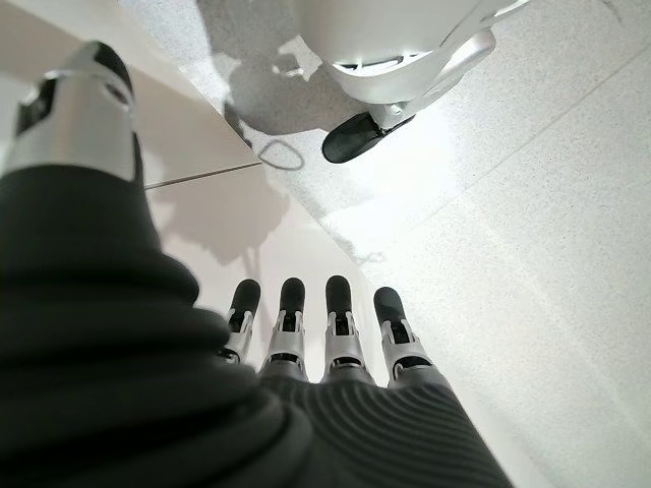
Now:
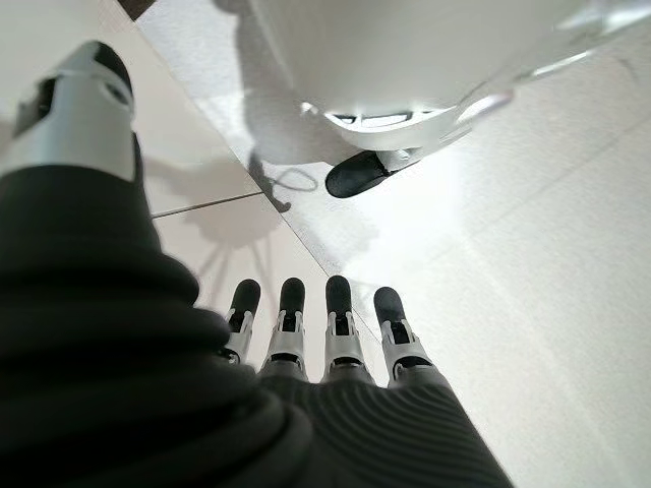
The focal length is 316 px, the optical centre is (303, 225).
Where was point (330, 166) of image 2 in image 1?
[325, 132]
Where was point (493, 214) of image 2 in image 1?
[485, 166]
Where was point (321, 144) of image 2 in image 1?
[315, 111]
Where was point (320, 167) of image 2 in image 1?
[316, 134]
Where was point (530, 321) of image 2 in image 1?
[523, 265]
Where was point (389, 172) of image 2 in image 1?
[383, 132]
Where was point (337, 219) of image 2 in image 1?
[335, 184]
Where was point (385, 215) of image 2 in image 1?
[381, 176]
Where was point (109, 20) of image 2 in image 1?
[97, 0]
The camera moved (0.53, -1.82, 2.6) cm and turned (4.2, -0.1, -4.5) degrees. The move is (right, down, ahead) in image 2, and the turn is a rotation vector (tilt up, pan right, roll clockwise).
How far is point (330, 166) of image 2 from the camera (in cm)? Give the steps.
Match in image 1: (325, 132)
Lens distortion: small
Without the rotation = (325, 132) rotated by (-4.2, 0.1, 4.5) degrees = (331, 159)
Disparity in y = 159 - 166 = -7 px, too small to triangulate
Estimated depth ~ 56.7 cm
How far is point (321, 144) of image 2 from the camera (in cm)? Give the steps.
Match in image 1: (315, 111)
Lens distortion: small
Without the rotation = (315, 111) rotated by (-4.2, 0.1, 4.5) degrees = (323, 138)
Disparity in y = 138 - 144 = -6 px, too small to triangulate
Estimated depth ~ 56.2 cm
